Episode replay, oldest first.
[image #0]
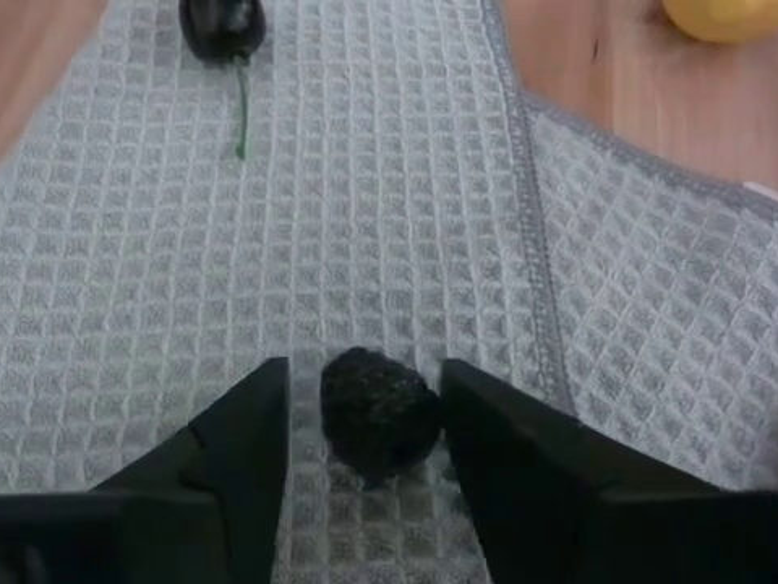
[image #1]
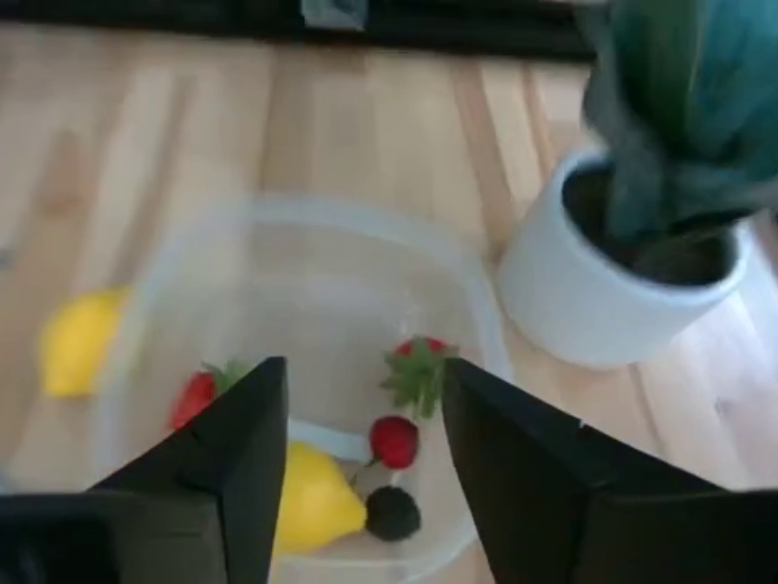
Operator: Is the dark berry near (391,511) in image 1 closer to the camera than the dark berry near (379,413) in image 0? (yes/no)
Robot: no
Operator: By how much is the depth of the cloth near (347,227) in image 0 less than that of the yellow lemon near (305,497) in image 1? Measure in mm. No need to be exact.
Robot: 63
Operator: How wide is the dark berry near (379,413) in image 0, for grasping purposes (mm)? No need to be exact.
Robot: 26
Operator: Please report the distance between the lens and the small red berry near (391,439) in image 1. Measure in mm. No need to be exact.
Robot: 229
